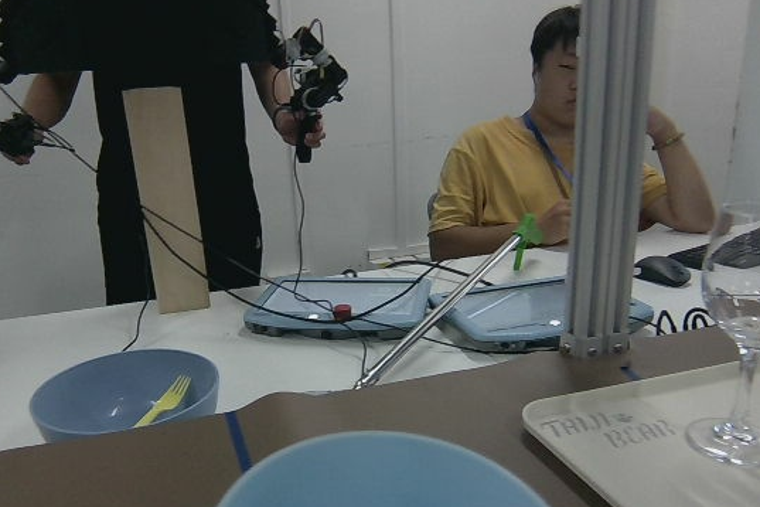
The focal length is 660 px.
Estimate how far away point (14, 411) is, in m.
0.866
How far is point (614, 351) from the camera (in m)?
0.694
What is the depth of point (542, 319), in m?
0.986
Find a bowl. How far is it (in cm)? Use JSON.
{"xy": [98, 397], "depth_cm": 75.5}
